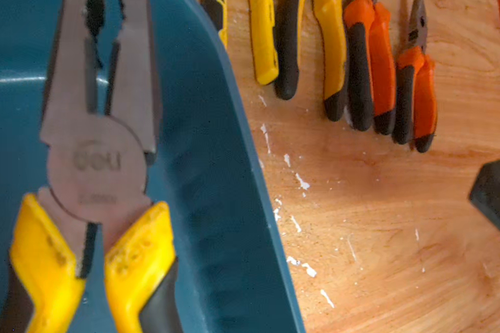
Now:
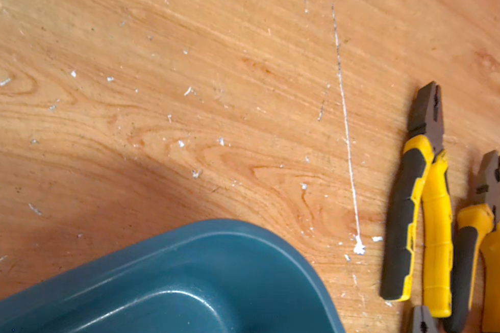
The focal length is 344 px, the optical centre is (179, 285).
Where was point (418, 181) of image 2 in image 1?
out of view
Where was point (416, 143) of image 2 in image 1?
out of view
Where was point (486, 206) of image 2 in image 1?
out of view
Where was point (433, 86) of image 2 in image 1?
out of view
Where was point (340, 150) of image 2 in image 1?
out of view
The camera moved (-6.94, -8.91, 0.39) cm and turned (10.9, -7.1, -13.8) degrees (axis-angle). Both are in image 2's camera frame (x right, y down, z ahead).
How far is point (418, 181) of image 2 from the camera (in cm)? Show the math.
Same point in image 1: out of view, so can't triangulate
Depth by eye ~ 24.9 cm
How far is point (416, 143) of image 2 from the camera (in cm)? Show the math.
Same point in image 1: out of view, so can't triangulate
Depth by eye ~ 26.1 cm
